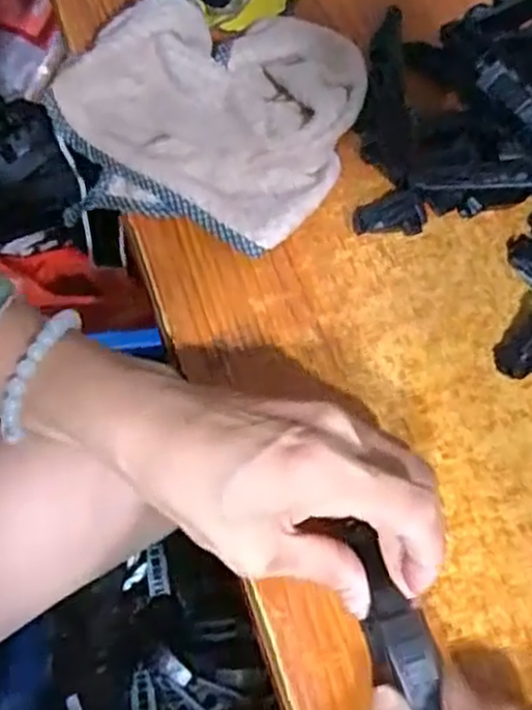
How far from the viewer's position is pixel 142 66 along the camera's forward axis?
1.235ft

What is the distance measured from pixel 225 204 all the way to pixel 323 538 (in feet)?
0.513

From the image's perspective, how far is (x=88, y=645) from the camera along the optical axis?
782mm

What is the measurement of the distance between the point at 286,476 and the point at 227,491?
22mm

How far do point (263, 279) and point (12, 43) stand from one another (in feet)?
1.717

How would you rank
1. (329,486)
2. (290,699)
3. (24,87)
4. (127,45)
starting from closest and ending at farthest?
(329,486), (290,699), (127,45), (24,87)

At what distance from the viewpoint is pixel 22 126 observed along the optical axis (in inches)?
27.85

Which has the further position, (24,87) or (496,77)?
(24,87)

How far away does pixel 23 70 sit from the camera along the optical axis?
2.331 ft

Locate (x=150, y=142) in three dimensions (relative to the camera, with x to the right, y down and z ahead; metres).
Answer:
(-0.060, -0.110, 0.385)

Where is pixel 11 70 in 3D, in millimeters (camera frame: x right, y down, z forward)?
(-257, -284, 725)

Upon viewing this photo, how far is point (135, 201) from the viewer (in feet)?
1.254

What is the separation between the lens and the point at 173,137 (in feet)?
1.248

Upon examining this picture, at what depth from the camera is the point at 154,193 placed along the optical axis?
377 millimetres

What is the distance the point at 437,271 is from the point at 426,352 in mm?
43

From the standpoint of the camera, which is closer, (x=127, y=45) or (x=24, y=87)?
(x=127, y=45)

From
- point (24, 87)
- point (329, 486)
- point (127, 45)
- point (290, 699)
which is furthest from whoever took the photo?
point (24, 87)

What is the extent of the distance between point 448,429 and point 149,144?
0.651ft

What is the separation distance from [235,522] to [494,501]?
0.404ft

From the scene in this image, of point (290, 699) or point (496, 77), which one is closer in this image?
point (290, 699)

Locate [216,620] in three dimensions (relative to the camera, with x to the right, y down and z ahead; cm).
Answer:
(-4.9, 23.8, 80.0)

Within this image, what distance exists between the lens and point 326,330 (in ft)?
1.230

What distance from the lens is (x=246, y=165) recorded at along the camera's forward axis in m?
0.382
